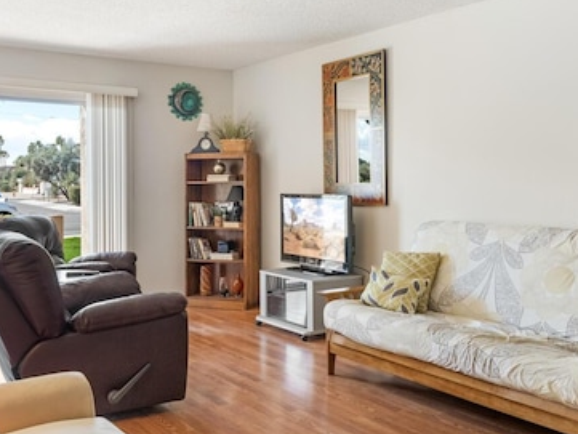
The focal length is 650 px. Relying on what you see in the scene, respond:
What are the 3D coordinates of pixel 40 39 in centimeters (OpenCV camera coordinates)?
(-207, -149, 544)

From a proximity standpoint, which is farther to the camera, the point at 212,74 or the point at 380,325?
the point at 212,74

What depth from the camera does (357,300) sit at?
13.8 feet

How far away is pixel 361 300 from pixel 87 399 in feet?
7.23

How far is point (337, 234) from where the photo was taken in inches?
207

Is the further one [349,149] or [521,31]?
[349,149]

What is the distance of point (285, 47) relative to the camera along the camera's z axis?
574 centimetres

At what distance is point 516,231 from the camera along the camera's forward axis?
3835 millimetres

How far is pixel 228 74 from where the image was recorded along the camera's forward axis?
6.96 m

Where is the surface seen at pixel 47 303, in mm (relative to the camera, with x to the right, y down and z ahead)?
(-1154, 411, 3163)

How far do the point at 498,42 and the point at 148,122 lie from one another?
12.0 feet

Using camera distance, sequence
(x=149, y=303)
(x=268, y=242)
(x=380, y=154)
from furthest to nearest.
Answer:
(x=268, y=242)
(x=380, y=154)
(x=149, y=303)

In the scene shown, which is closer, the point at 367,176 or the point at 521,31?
the point at 521,31

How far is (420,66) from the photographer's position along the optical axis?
471cm

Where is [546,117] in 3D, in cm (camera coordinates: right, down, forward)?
(158, -61, 385)

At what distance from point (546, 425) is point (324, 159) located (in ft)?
10.7

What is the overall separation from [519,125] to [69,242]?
173 inches

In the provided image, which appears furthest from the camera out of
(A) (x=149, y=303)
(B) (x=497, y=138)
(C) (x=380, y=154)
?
(C) (x=380, y=154)

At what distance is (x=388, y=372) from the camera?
146 inches

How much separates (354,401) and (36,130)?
4.10 metres

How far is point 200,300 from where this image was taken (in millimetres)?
6355

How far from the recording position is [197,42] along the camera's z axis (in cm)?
555

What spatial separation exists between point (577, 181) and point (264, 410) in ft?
7.26
